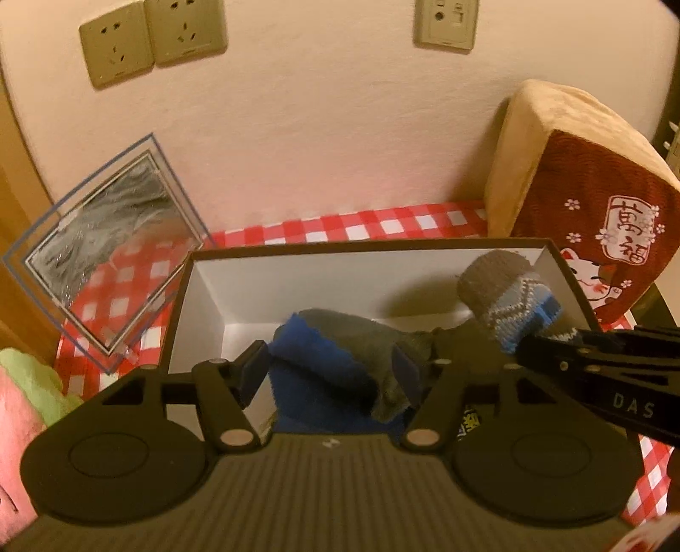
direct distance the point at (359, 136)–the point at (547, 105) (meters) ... 0.235
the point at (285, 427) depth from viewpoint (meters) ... 0.196
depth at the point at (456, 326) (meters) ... 0.322
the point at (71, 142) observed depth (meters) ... 0.280
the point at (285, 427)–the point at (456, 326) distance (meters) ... 0.215
